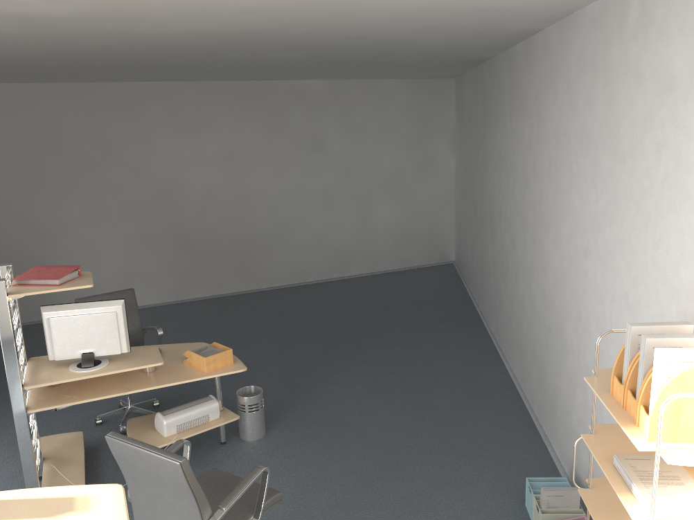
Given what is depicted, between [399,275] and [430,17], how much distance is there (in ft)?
20.2

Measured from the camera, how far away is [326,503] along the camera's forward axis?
3955 millimetres

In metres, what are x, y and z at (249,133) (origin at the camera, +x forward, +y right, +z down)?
(8.59, -1.36, -1.76)

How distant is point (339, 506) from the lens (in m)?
3.92

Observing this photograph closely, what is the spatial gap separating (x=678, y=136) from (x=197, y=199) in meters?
6.89

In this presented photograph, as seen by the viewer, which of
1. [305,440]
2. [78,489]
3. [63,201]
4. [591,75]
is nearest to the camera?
[78,489]

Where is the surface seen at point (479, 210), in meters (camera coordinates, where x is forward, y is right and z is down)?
(7.59, 1.64, -0.62)

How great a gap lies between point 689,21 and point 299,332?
547 cm

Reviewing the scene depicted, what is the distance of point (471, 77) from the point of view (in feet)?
26.3

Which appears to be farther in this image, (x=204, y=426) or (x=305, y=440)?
(x=305, y=440)

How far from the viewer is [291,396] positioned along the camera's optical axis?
553cm

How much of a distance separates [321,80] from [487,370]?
498cm

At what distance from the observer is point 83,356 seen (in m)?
4.01

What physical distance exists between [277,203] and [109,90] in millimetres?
2668

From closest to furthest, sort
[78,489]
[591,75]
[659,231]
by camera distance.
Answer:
[78,489] → [659,231] → [591,75]

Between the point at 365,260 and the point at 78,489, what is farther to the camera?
the point at 365,260

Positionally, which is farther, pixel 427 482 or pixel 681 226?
pixel 427 482

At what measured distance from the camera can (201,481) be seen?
10.8 ft

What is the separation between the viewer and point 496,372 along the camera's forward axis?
19.3 ft

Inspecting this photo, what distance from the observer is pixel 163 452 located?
2.63m

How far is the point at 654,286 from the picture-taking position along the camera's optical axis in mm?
2728

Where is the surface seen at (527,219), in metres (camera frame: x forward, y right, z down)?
(5.10, 1.50, -0.34)

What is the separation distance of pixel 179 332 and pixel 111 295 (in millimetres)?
2226
